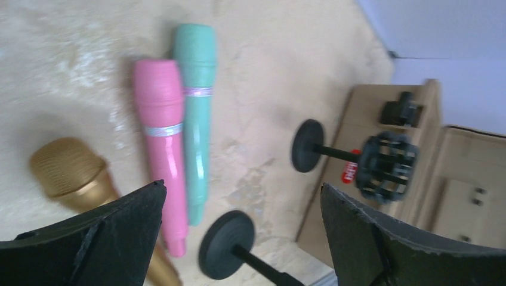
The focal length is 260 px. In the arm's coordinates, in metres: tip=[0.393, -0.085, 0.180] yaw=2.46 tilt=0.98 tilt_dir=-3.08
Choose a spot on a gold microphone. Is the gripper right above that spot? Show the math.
Gold microphone: pixel (69, 169)
Spot straight below the gripper: (124, 141)
Gap right in the picture ≈ -0.057 m
Gap up in the picture ≈ -0.005 m
Picture right, in the arm's axes = (cos(yaw), sin(yaw)) = (cos(2.46), sin(2.46)) = (-0.777, 0.630)
Picture up, in the arm's axes = (-sin(yaw), cos(yaw)) = (-0.630, -0.777)
Move = gap right * picture right + gap up * picture up = -0.057 * (-0.777, 0.630) + (-0.005) * (-0.630, -0.777) = (0.047, -0.032) m
Target = tip + move = (0.393, -0.085) + (0.047, -0.032) = (0.440, -0.117) m
Distance to move = sqrt(0.047^2 + (-0.032)^2) = 0.057 m
Lined up (within 0.02 m)? 0.057 >= 0.02, so no
